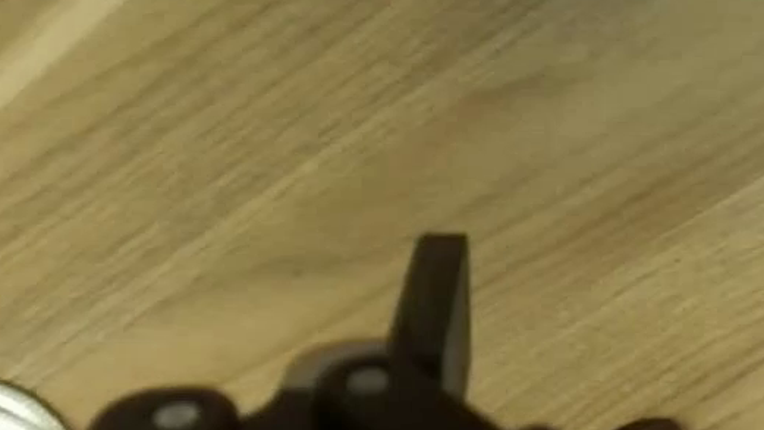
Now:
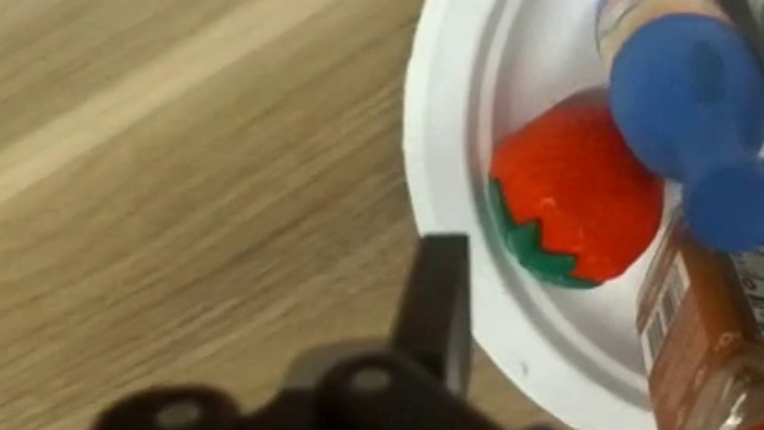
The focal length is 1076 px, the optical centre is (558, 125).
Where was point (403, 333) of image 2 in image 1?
on the gripper
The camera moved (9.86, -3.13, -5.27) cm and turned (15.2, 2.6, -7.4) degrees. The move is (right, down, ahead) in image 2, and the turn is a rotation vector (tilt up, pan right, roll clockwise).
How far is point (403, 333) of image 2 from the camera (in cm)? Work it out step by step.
Match in image 1: it moves with the camera, so can't triangulate
Depth by eye ≈ 12.8 cm
